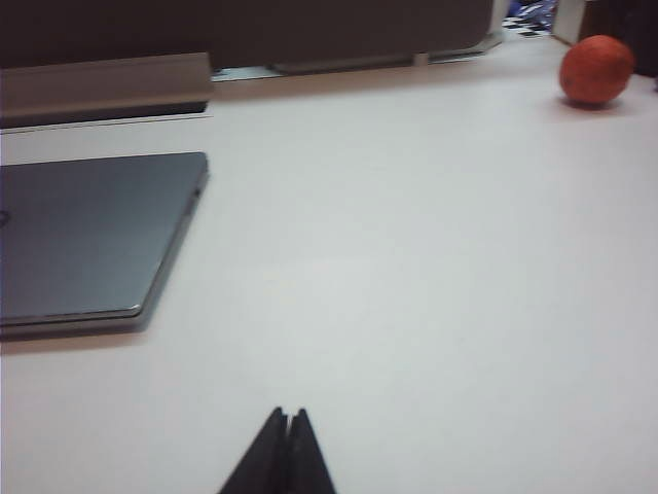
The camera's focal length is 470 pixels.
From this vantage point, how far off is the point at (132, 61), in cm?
about 66.7 centimetres
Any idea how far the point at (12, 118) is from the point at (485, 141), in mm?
about 640 millimetres
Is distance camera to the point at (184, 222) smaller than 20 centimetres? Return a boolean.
false
